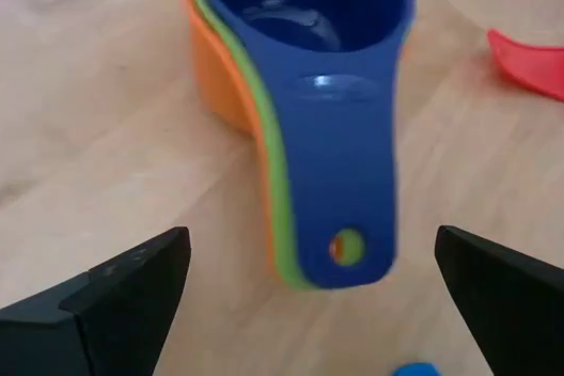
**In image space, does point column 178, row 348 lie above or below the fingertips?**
Below.

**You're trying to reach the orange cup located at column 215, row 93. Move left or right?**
Left.

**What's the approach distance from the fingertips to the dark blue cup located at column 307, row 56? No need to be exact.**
About 1cm.

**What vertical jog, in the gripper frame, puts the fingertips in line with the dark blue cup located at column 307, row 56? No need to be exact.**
6cm up.

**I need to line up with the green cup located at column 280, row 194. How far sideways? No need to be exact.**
1cm left.

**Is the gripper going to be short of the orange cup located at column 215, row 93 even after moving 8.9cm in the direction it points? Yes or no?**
No.

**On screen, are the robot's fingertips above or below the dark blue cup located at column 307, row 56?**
Below.

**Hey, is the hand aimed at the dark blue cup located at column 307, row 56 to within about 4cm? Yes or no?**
No.

